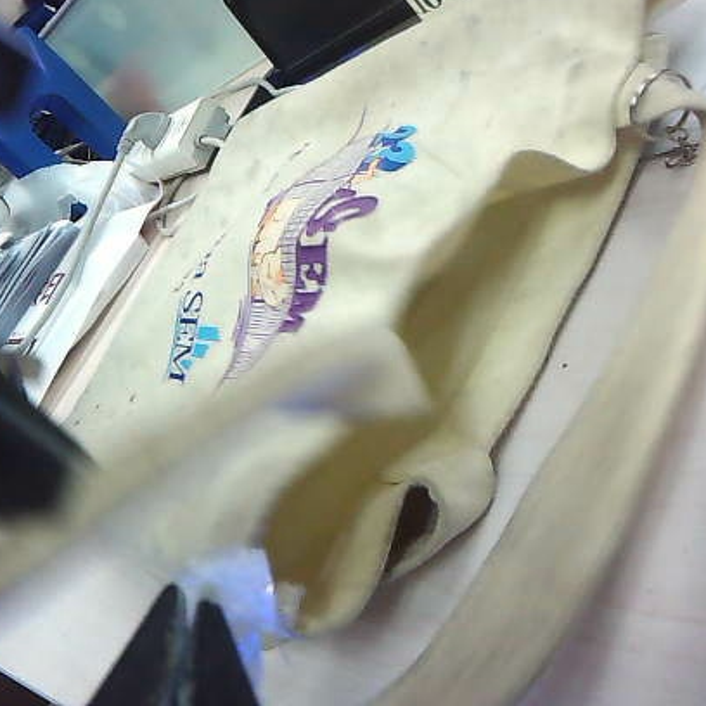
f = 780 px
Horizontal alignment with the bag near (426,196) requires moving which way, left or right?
right
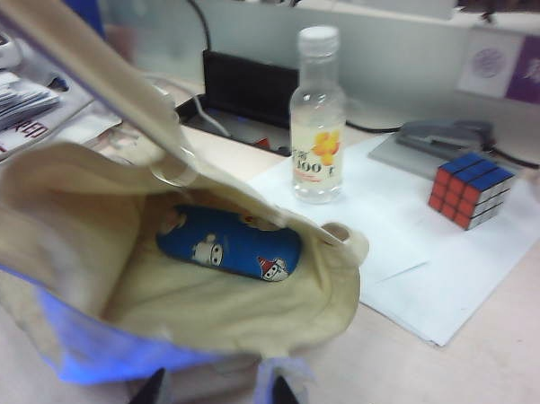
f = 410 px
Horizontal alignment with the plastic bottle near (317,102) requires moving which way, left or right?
right
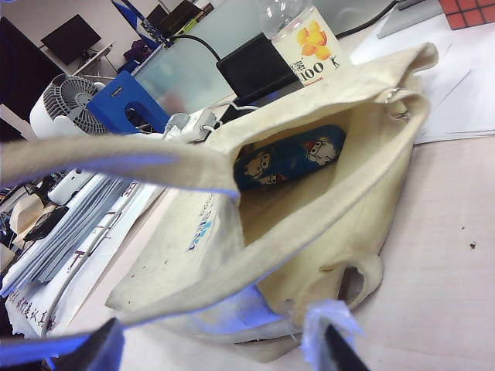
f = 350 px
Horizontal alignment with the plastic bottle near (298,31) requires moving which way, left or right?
right
